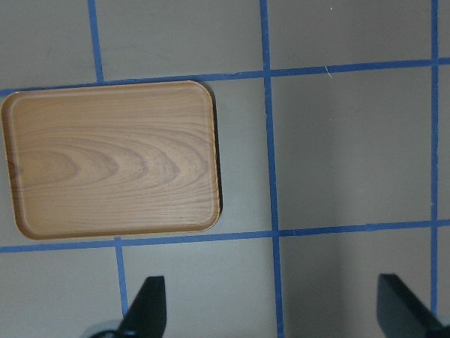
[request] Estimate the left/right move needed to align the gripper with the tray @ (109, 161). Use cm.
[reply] I'd say 21.0 cm left.
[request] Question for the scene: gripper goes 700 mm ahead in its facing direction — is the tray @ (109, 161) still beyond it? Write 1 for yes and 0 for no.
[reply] 0
